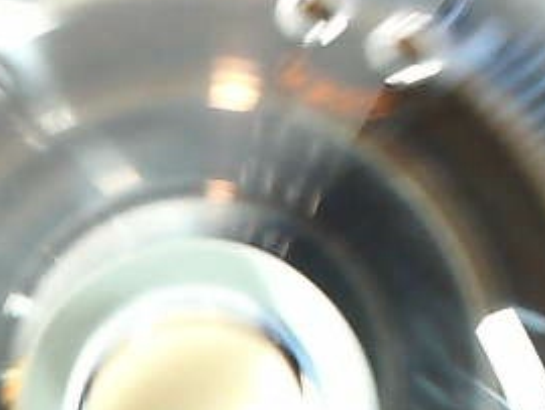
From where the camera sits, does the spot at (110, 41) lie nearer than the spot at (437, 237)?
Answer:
yes
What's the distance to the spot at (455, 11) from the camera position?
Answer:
approximately 23.5 cm
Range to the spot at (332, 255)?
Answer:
approximately 32.2 cm
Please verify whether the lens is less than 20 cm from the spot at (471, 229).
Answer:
no
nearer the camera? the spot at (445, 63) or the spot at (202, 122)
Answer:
the spot at (445, 63)
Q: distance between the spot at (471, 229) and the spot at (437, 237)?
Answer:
approximately 1.9 cm
